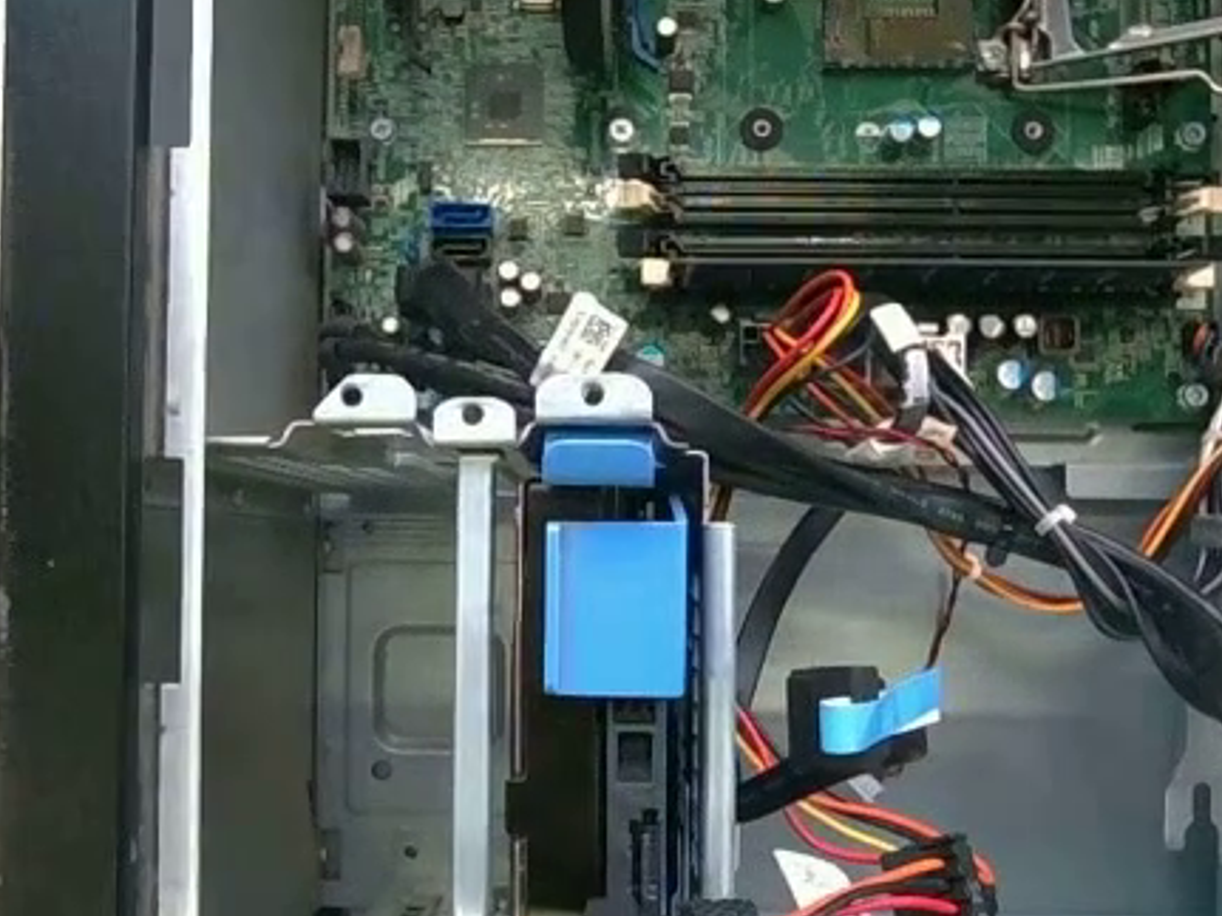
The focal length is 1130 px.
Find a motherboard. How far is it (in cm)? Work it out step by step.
Location: (659, 69)
Edges: (330, 129), (1214, 129)
Apparent size = 1214 - 330 = 884 px
Actual size ≈ 24.3 cm
Depth = focal length * actual size / apparent size = 1130 * 24.3 / 884 = 31.1 cm
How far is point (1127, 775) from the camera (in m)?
0.32
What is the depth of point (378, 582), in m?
0.32
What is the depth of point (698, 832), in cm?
17.8
